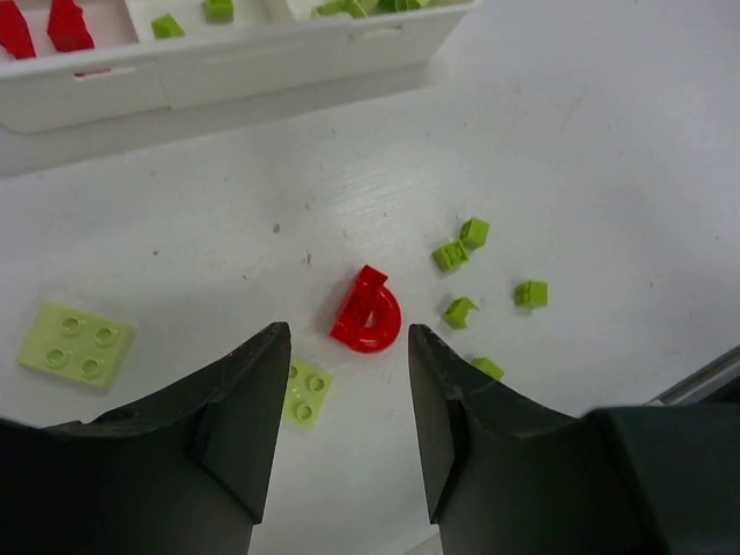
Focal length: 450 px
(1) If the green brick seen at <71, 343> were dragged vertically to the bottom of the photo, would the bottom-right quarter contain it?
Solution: no
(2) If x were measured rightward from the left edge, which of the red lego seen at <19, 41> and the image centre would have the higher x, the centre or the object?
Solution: the centre
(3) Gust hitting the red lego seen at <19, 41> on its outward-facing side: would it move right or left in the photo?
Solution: right
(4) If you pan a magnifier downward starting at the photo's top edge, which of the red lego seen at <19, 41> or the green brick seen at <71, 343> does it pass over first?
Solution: the red lego
